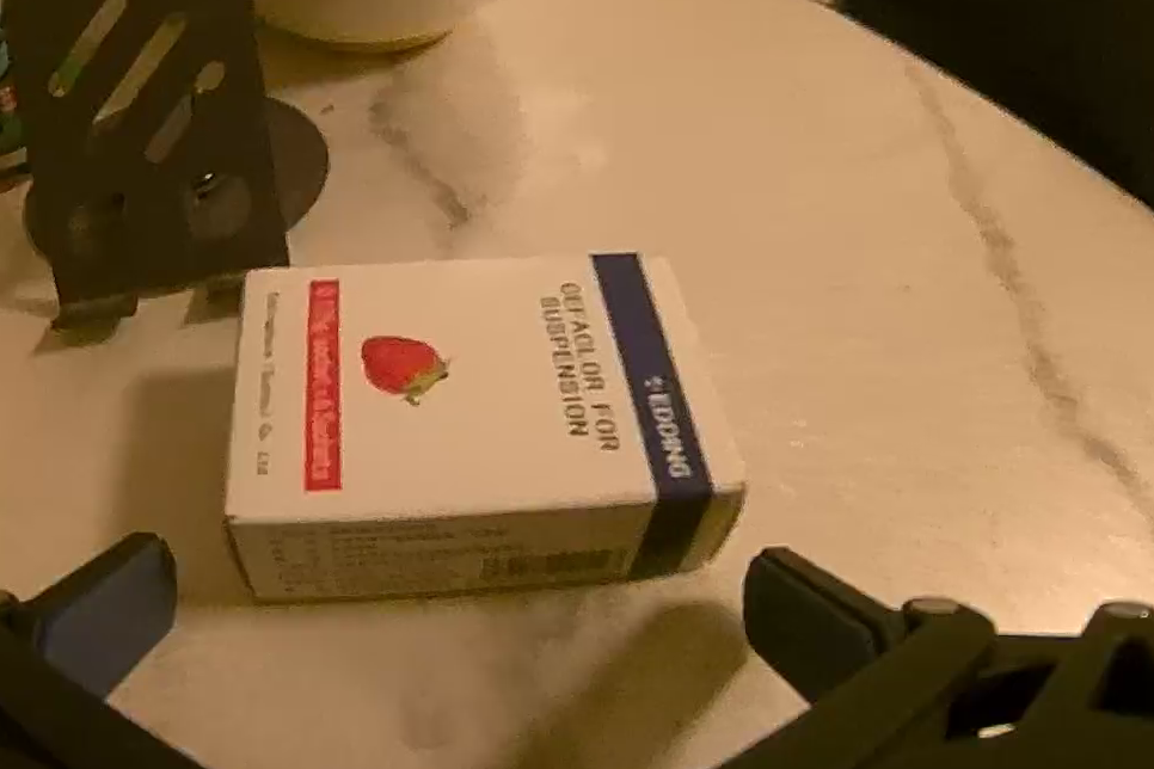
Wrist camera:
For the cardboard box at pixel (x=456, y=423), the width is 3 inches.
